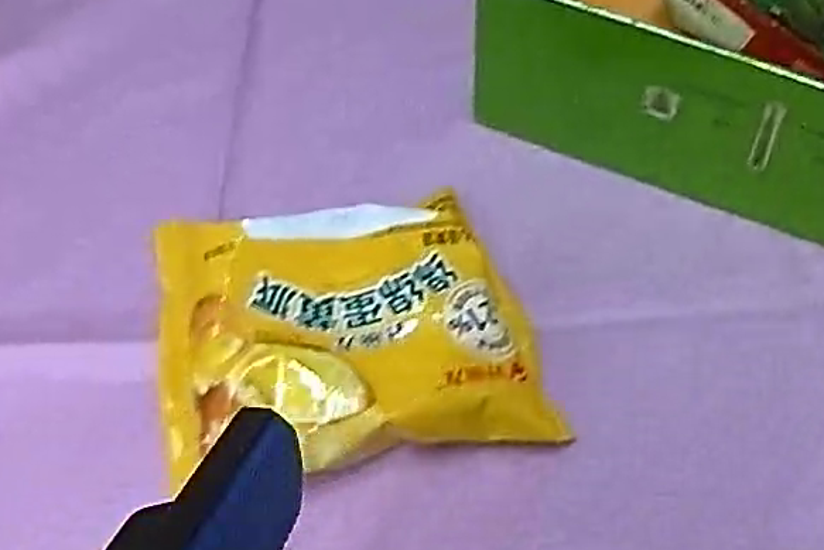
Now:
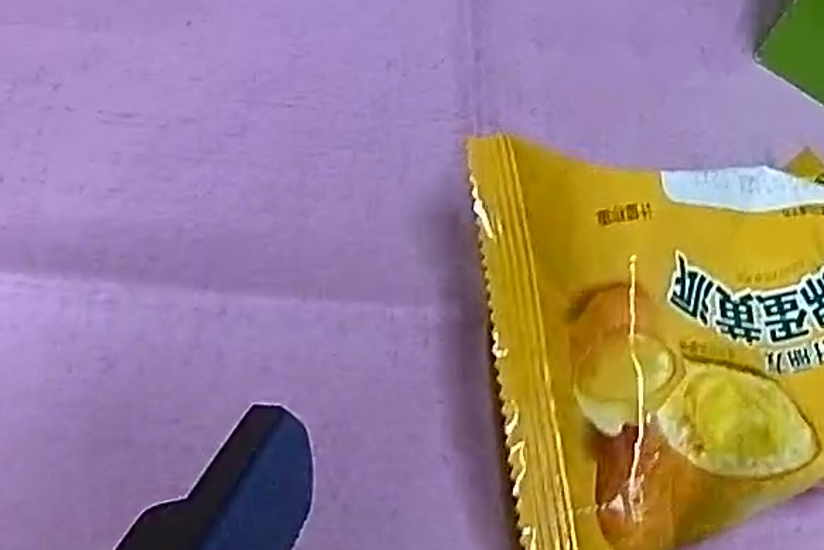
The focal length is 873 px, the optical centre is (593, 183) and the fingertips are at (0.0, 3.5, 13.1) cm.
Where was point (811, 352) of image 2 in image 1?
[383, 333]
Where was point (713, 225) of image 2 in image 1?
[298, 251]
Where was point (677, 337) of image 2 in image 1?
[253, 328]
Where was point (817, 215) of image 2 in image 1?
[406, 232]
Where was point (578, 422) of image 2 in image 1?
[193, 392]
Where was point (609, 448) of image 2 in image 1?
[204, 405]
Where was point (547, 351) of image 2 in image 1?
[188, 352]
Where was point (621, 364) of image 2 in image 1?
[206, 349]
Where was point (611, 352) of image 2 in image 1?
[202, 343]
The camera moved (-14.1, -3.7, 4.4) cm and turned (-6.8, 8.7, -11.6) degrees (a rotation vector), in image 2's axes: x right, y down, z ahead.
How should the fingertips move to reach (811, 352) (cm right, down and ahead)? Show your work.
Same point in image 1: (383, 333)
Lens distortion: small
With the camera's turn undone = (383, 333) rotated by (6.8, -8.7, 11.6) degrees = (223, 173)
Parallax in x = 223 - 811 = -588 px
Pixels from centre = 223 - 593 = -370 px
Depth = (focal length * move right - pixels from centre * move ahead) / parallax = (873 * (-14.1) - (-370) * 4.4) / (-588) = (-12309.3 - (-1628)) / (-588) = -10681.3 / (-588) = 18.2 cm
Right of the camera ~ 4.7 cm
Down from the camera ~ 3.7 cm
From the fingertips = (right, down, depth) - fingertips = (4.7, 3.7, 18.2) - (0.0, 3.5, 13.1) = (4.7, 0.2, 5.1) cm
Between the fingers? no
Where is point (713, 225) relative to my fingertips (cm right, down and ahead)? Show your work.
Same point in image 1: (298, 251)
Lens distortion: small
With the camera's turn undone = (298, 251) rotated by (6.8, -8.7, 11.6) degrees = (143, 70)
Parallax in x = 143 - 713 = -570 px
Pixels from centre = 143 - 593 = -450 px
Depth = (focal length * move right - pixels from centre * move ahead) / parallax = (873 * (-14.1) - (-450) * 4.4) / (-570) = (-12309.3 - (-1980)) / (-570) = -10329.3 / (-570) = 18.1 cm
Right of the camera = (x - centre x) * depth / focal length = (713 - 593) * 18.1 / 873 = 2.5 cm
Down from the camera = (y - centre y) * depth / focal length = (225 - 183) * 18.1 / 873 = 0.9 cm
From the fingertips = (right, down, depth) - fingertips = (2.5, 0.9, 18.1) - (0.0, 3.5, 13.1) = (2.5, -2.6, 5.0) cm
Between the fingers? no
